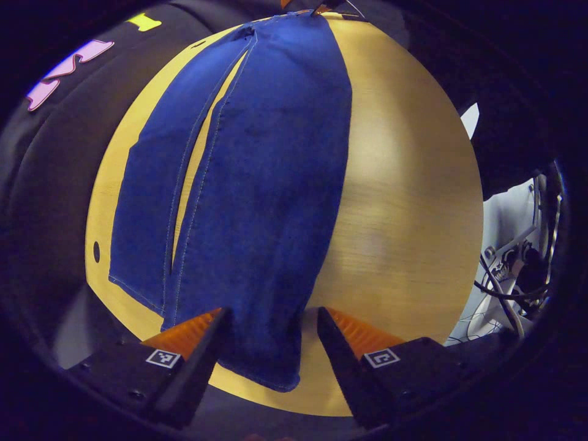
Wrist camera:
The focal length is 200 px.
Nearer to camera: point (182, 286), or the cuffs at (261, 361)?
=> The cuffs at (261, 361).
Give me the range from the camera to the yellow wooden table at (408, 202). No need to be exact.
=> Around 15 centimeters.
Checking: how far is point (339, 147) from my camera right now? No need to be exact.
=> Around 17 centimeters.
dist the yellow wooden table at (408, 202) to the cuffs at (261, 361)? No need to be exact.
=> Around 22 centimeters.
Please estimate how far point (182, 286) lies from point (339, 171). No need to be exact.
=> Around 22 centimeters.
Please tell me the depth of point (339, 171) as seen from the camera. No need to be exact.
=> Around 17 centimeters.
